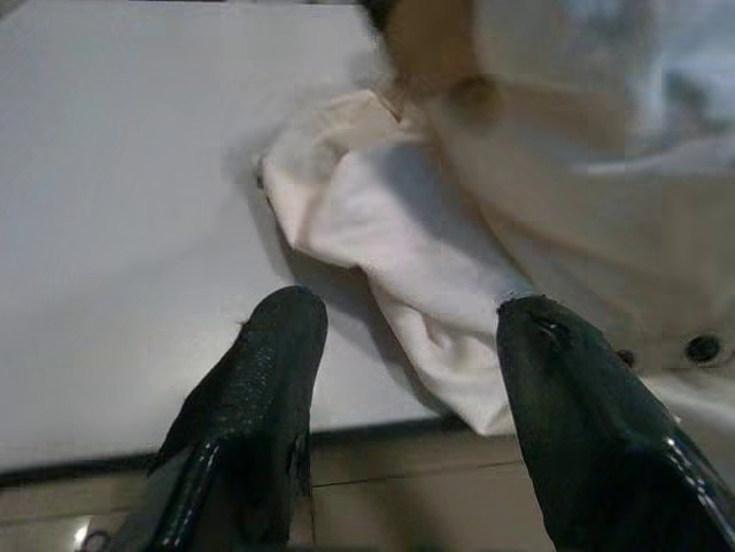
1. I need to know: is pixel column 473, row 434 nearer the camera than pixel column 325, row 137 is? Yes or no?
Yes
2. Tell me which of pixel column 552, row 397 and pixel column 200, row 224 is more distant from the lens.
pixel column 200, row 224
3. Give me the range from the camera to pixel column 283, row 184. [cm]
It's 28.8 cm away.
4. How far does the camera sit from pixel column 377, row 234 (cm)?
I'd say 23.1 cm.
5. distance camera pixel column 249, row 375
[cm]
Roughly 6.6 cm from the viewpoint.
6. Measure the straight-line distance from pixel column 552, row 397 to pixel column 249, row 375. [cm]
It comes to 4.6 cm.
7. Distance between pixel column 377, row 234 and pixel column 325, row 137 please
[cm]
The distance is about 13.1 cm.
